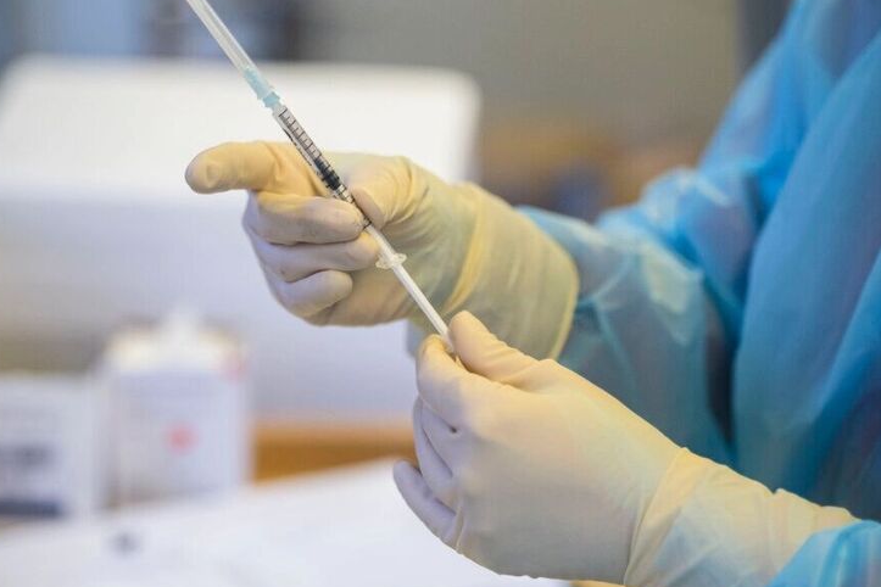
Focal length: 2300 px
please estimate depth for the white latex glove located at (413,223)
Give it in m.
Roughly 1.06 metres.
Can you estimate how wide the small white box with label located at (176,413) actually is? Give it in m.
Roughly 0.11 metres.
